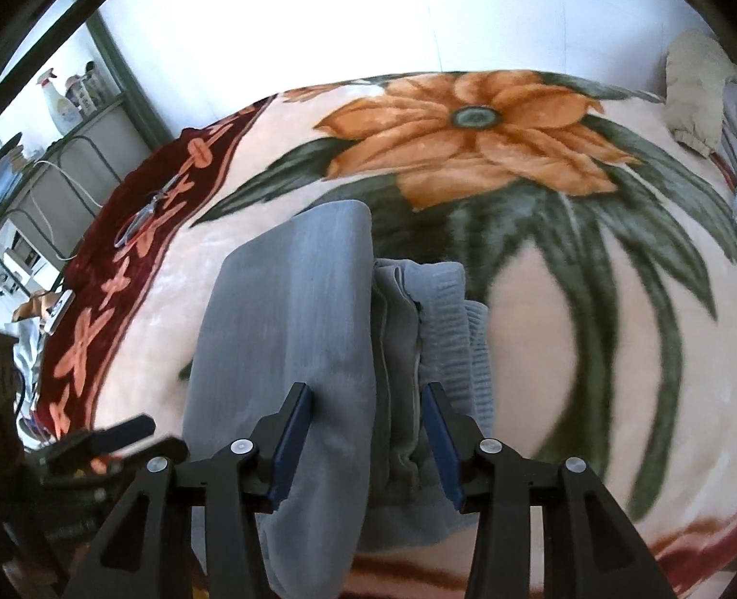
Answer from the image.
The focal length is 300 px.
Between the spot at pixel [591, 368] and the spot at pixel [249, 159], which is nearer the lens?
The spot at pixel [591, 368]
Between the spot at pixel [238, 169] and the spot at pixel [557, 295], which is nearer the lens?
The spot at pixel [557, 295]
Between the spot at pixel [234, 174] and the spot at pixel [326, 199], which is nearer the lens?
The spot at pixel [326, 199]
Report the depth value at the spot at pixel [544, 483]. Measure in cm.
Roughly 5.8 cm
